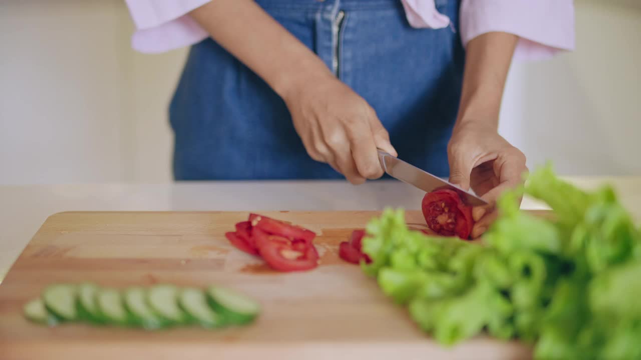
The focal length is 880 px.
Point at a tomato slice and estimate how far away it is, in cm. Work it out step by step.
Position in the image: (281, 228)
Edges: (249, 218), (313, 238)
Size in the image = √((313 - 249)² + (238 - 218)²) = 67 px
Real size ≈ 6.4 cm
Distance = focal length × real size / size in the image = 880 × 6.4 / 67 = 84.1 cm
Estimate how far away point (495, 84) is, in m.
1.023
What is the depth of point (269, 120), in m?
1.121
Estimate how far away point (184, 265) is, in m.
0.817
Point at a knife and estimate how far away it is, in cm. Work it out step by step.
Position in the image: (421, 178)
Edges: (378, 157), (486, 204)
Size in the image = √((486 - 378)² + (204 - 157)²) = 118 px
Real size ≈ 12.2 cm
Distance = focal length × real size / size in the image = 880 × 12.2 / 118 = 91.0 cm
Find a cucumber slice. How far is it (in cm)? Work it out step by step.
Position in the image: (233, 305)
Edges: (207, 293), (256, 316)
Size in the image = √((256 - 207)² + (316 - 293)²) = 54 px
Real size ≈ 4.4 cm
Distance = focal length × real size / size in the image = 880 × 4.4 / 54 = 71.7 cm
